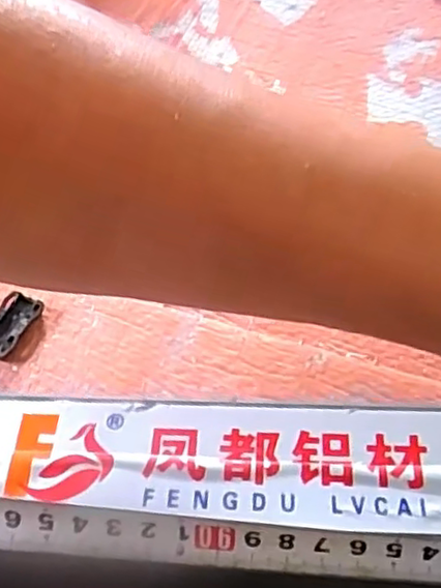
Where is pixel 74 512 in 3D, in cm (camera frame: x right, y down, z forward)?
(-4.2, 6.2, 19.3)

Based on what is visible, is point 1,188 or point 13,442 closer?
point 1,188

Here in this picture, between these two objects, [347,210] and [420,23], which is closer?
[347,210]

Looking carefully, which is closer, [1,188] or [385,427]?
[1,188]

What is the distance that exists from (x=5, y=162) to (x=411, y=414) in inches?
5.61

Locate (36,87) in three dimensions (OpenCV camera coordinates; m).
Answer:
(-0.040, -0.045, 0.145)

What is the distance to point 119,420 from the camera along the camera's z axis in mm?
215

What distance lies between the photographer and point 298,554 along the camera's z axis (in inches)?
7.46

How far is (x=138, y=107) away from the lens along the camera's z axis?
14.1 cm

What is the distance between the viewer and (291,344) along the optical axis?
31.3 centimetres

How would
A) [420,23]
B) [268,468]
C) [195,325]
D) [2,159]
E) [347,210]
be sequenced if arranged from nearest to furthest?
[347,210] → [2,159] → [268,468] → [195,325] → [420,23]

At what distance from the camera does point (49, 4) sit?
0.516 feet

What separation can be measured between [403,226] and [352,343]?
7.24 inches

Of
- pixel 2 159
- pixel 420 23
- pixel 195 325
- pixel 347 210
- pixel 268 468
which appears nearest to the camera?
pixel 347 210

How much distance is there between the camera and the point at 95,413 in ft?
0.709

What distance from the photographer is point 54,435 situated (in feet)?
0.699

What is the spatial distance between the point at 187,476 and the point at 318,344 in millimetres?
125

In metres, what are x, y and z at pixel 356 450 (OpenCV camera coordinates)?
(0.042, 0.049, 0.206)

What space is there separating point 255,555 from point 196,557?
0.055 ft

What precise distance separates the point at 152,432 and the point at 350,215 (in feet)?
0.363

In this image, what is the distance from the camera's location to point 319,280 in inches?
5.60

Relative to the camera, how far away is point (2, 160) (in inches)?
6.01

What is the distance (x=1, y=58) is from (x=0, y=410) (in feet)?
0.386
